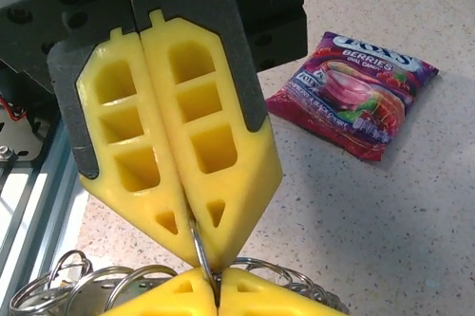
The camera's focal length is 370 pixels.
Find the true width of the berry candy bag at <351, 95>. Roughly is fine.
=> roughly 0.12 m
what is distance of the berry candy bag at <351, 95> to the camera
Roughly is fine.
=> roughly 0.37 m
